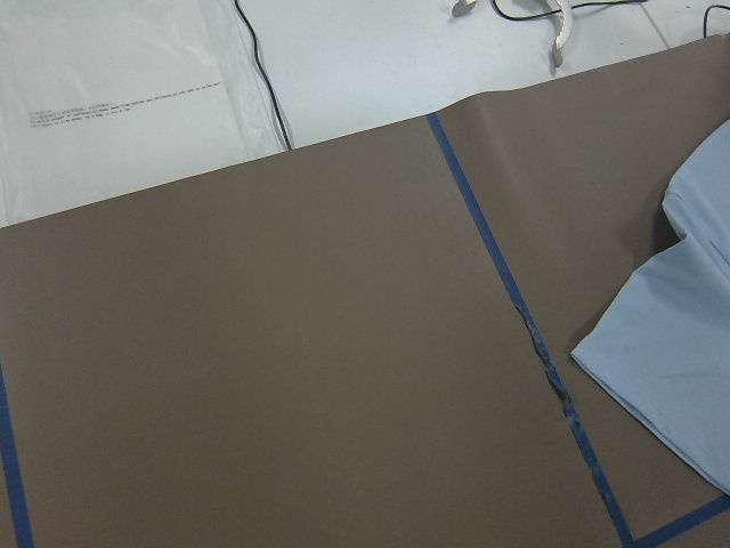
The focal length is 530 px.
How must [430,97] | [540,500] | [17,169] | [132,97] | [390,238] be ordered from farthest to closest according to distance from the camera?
1. [430,97]
2. [132,97]
3. [17,169]
4. [390,238]
5. [540,500]

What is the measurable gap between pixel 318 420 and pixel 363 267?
5.09 inches

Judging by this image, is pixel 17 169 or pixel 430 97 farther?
pixel 430 97

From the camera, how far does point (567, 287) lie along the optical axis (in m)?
0.462

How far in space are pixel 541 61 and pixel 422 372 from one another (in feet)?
1.512

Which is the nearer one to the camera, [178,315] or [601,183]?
[178,315]

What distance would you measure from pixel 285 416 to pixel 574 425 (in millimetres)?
229

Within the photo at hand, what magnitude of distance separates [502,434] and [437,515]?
0.079m

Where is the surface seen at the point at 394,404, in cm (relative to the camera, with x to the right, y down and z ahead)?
(2.2, 10.0, 41.4)

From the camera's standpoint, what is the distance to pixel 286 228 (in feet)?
1.477

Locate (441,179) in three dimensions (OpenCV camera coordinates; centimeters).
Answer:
(6.9, -8.8, 48.1)

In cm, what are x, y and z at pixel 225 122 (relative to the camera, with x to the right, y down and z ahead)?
(-15.6, -17.2, 59.1)

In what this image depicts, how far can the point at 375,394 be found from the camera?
1.362 feet

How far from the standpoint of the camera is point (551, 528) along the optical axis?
0.397 m

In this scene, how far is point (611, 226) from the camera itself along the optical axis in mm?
486

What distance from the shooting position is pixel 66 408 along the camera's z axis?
1.272 feet

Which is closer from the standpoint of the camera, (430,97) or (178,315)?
(178,315)

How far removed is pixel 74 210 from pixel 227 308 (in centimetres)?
15.2

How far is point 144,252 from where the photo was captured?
1.412 feet

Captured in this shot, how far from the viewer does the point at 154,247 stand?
43.3 cm

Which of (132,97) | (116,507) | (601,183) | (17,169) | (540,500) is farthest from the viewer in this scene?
(132,97)

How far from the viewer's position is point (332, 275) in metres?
0.442

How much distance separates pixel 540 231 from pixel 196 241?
298 mm
